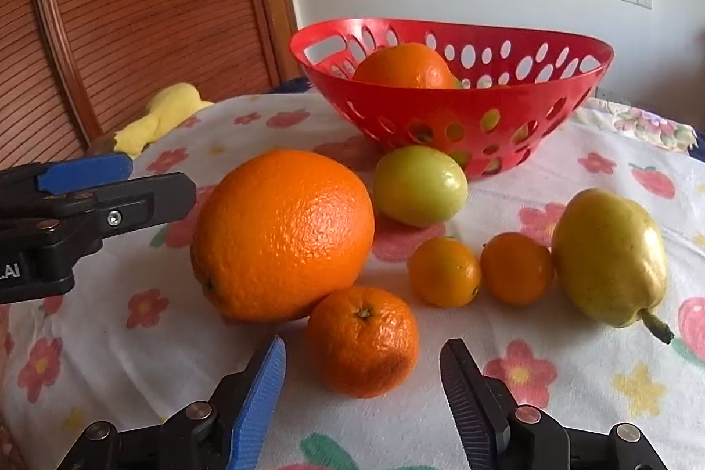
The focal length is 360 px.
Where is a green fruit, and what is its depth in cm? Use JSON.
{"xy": [421, 185], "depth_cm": 19.1}
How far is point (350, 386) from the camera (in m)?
0.128
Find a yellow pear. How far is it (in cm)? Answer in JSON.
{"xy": [610, 258], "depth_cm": 12.7}
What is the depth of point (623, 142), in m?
0.277
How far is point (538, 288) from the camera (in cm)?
15.3
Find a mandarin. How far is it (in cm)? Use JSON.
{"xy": [363, 342], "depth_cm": 12.5}
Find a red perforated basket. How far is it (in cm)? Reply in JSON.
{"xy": [453, 31], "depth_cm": 31.5}
